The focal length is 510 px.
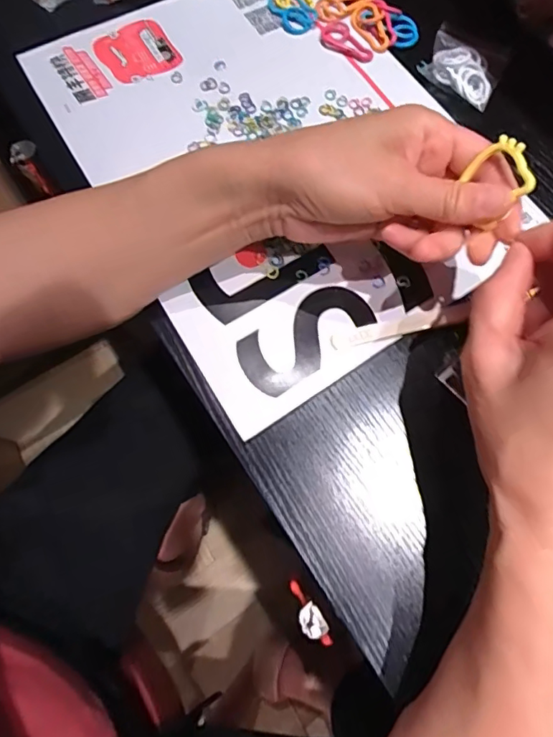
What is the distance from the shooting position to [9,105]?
3.556 feet

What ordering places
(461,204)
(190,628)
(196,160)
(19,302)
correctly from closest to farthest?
(461,204)
(196,160)
(19,302)
(190,628)

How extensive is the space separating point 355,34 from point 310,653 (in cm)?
78.3

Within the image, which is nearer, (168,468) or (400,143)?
(400,143)

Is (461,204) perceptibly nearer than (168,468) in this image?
Yes

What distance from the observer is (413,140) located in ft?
0.758

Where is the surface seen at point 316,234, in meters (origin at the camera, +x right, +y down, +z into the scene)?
(0.022, -0.073, 0.267)

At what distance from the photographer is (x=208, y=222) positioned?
0.854 ft

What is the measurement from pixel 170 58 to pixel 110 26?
5.6cm

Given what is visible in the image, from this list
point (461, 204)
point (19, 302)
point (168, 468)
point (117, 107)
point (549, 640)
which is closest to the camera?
point (549, 640)

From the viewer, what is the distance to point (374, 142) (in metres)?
0.227

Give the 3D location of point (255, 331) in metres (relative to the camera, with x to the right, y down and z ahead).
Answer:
(-0.011, -0.025, 0.309)

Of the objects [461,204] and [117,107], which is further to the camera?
[117,107]

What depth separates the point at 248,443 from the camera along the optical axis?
0.296 m

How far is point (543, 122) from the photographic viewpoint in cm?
45.5

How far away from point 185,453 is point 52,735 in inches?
8.72

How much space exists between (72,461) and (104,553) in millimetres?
94

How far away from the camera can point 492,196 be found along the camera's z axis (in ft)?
0.716

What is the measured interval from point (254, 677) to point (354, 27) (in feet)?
2.791

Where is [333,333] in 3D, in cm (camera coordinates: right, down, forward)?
(3.6, -2.3, 30.6)

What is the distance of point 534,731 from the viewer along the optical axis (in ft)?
0.645

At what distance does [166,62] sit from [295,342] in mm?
243

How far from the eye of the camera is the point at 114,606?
21.74 inches
